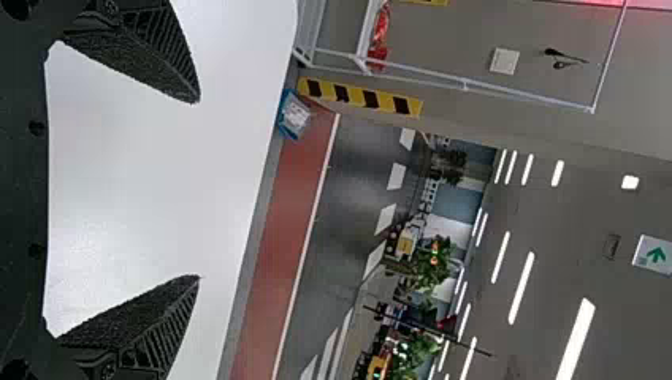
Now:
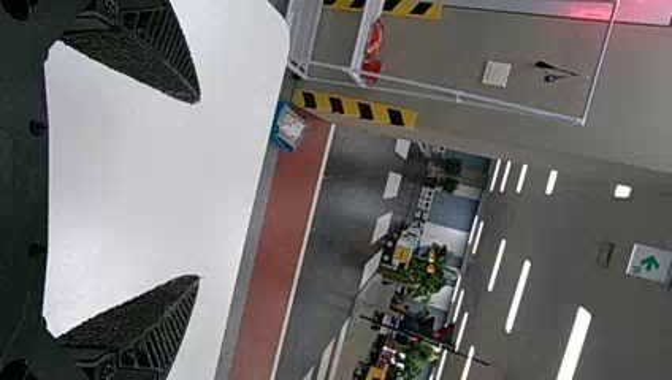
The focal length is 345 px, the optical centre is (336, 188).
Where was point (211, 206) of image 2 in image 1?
[217, 183]
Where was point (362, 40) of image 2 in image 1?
[367, 27]
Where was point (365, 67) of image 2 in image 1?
[371, 54]
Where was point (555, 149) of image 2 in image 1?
[563, 139]
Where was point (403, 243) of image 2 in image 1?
[406, 234]
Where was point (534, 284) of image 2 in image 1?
[538, 276]
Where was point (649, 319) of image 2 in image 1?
[653, 311]
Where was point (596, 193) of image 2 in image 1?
[603, 185]
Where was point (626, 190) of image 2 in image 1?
[634, 182]
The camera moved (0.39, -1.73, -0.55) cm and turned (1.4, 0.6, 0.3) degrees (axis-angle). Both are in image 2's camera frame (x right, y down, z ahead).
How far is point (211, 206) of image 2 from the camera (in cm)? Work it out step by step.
Match in image 1: (217, 183)
Lens distortion: small
Corrected for the turn = (217, 183) rotated by (-1.4, -0.6, -0.3) degrees = (213, 192)
Parallax in y = 192 - 206 = -14 px
Pixels from centre = 192 - 188 = 4 px
Depth = (focal length × move down - pixels from centre × move ahead) / parallax = (345 × (-1.73) - 4 × (-0.55)) / (-14) = (-596.85 - (-2.2)) / (-14) = -594.65 / (-14) = 42.5 cm
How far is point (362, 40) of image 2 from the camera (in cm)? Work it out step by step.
Match in image 1: (367, 27)
Lens distortion: small
Corrected for the turn = (367, 27) rotated by (-1.4, -0.6, -0.3) degrees = (362, 37)
Parallax in y = 37 - 40 = -3 px, too small to triangulate
Depth by eye ≈ 176.3 cm
